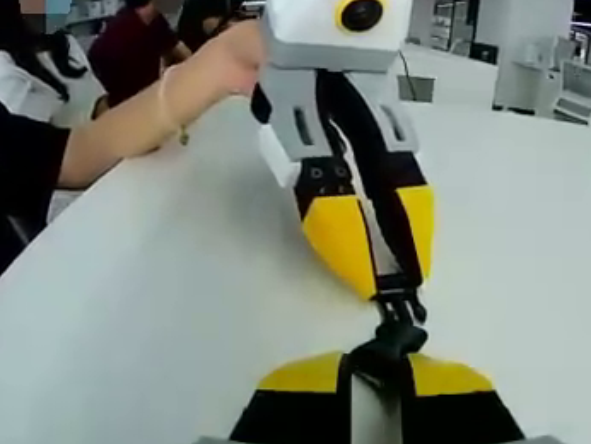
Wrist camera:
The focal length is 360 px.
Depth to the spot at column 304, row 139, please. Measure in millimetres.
176 mm.
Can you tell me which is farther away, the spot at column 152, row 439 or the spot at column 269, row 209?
The spot at column 269, row 209.
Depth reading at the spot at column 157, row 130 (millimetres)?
328 mm.
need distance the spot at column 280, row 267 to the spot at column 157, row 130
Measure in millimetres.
215 mm.
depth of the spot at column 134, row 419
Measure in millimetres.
117 mm.
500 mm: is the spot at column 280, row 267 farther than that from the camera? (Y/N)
N.
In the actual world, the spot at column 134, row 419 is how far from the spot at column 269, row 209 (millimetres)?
169 mm.
